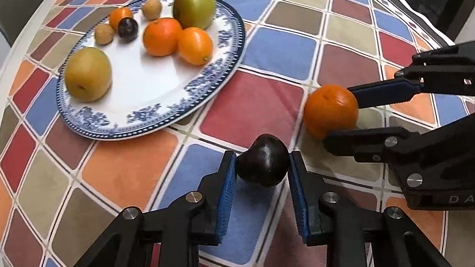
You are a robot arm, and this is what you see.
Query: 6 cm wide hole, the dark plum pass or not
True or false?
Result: true
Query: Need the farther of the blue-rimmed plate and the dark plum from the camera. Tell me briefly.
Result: The farther one is the blue-rimmed plate.
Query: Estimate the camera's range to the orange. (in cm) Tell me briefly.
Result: Looks like 13.8 cm.
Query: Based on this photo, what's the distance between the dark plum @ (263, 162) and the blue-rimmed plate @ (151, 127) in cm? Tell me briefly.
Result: The distance is about 8.5 cm.
